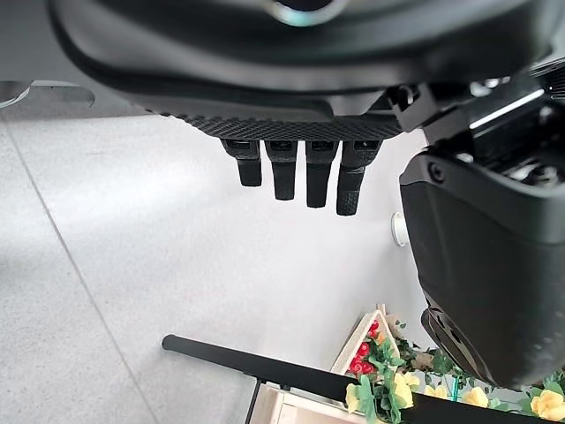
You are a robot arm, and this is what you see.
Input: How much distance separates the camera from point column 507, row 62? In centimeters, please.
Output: 4.5
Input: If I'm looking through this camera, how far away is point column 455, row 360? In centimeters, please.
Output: 8.8
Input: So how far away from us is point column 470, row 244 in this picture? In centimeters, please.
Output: 6.1
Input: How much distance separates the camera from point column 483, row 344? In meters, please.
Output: 0.070
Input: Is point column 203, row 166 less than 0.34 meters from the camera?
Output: no
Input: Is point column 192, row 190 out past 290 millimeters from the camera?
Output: yes
